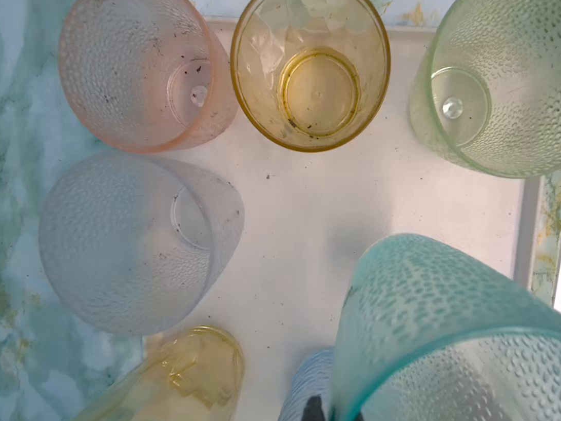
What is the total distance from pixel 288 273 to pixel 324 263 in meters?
0.027

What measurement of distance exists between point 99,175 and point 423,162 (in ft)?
0.611

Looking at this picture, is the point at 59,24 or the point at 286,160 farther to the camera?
the point at 59,24

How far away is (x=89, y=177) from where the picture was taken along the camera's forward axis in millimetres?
159

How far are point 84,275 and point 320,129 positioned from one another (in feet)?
0.498

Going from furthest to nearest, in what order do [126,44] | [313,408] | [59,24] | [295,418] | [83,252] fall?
[59,24]
[295,418]
[126,44]
[83,252]
[313,408]

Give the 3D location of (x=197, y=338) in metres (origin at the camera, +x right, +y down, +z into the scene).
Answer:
(-0.054, 0.082, 0.248)

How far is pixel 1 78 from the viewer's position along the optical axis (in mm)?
274

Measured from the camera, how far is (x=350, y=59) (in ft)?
0.713

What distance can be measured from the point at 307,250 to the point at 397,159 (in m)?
0.086

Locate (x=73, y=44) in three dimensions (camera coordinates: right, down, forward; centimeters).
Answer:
(-9.2, -7.0, 17.2)

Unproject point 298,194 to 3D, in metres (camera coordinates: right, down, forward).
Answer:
(0.015, -0.011, 0.243)

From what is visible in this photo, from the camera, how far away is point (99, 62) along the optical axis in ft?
0.612

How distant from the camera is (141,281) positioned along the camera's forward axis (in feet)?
0.527

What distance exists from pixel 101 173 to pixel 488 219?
0.228 meters

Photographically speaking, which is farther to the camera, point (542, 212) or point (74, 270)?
point (542, 212)

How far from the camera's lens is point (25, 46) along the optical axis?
0.881ft

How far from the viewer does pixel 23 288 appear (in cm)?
29.2

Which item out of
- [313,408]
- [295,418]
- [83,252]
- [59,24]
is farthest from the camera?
[59,24]

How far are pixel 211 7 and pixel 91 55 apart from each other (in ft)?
0.315

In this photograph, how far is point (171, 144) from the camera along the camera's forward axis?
0.171 meters

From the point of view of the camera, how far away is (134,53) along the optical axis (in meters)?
0.208

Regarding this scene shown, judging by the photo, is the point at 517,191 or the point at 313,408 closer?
the point at 313,408
